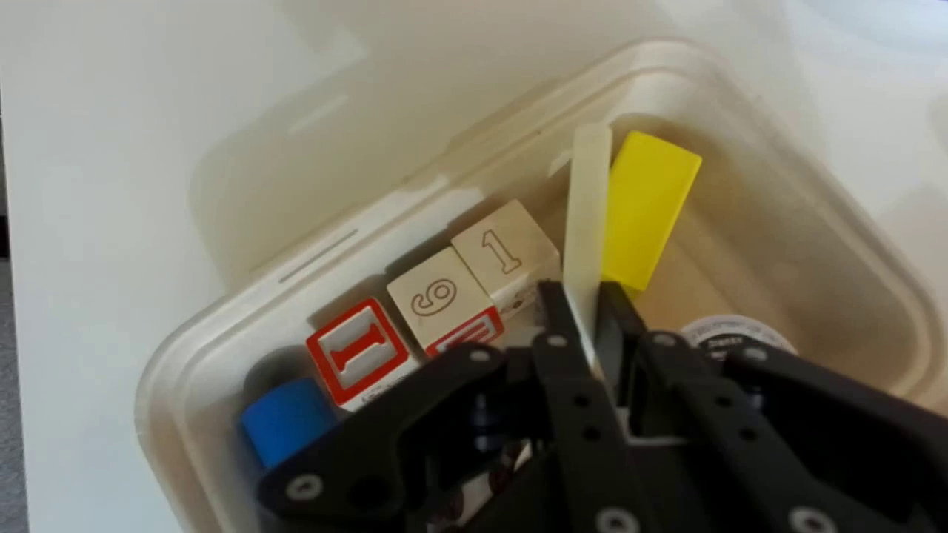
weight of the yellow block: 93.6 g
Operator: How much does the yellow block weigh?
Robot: 93.6 g
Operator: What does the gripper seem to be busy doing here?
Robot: It seems to be picking up or putting down a pale, stick-like object at the container.
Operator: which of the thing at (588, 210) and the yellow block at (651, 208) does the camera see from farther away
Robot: yellow block
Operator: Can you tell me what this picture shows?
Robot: A black gripper reaches over a pale plastic container holding wooden letter and number blocks, a yellow block, a blue object and a few other items, all on a white surface.
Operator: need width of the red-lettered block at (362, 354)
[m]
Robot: 0.030
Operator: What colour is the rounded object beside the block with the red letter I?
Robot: The rounded object is blue.
